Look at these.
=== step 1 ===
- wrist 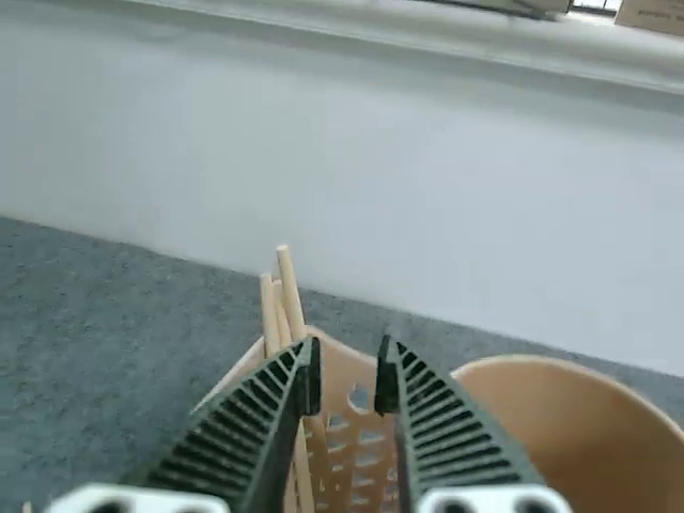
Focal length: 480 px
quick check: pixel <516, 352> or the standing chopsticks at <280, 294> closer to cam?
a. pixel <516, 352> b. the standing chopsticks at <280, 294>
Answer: b
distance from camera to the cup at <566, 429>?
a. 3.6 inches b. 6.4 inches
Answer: b
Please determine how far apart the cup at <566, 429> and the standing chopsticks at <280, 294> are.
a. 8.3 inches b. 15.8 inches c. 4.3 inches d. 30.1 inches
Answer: c
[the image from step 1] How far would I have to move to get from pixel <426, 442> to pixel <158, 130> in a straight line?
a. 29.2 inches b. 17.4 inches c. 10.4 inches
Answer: b
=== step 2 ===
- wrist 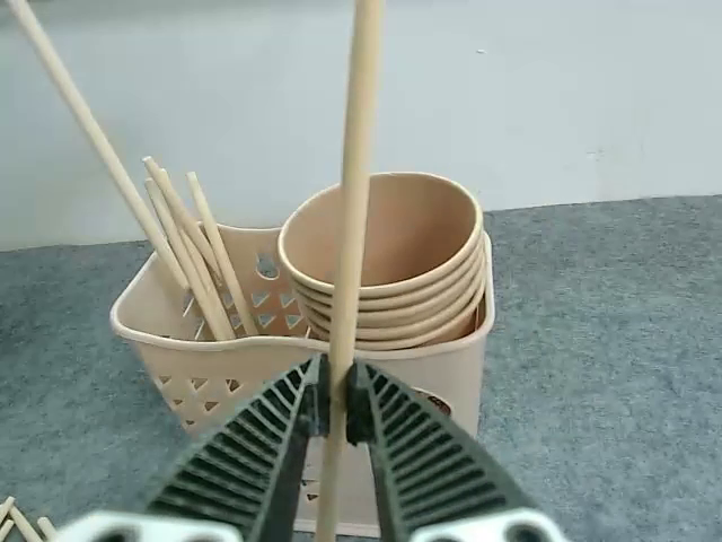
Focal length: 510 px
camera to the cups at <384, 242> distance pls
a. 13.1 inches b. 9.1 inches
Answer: b
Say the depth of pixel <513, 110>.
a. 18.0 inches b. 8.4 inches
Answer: a
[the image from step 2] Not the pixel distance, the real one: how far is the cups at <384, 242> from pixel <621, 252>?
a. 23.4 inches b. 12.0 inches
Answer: b
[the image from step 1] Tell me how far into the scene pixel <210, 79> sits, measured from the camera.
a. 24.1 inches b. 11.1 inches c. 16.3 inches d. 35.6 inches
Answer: c
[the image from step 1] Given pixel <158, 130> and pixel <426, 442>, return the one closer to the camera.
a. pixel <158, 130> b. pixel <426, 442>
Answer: b
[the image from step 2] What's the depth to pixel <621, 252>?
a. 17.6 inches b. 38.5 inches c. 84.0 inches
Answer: a
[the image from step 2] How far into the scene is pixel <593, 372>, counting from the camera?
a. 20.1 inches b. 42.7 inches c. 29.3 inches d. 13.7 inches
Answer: d
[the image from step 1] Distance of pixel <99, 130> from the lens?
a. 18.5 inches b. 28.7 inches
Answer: a
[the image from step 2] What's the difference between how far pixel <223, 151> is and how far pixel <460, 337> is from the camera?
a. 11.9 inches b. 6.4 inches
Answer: a
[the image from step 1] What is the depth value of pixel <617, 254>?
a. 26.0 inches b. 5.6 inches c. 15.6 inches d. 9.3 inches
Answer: c
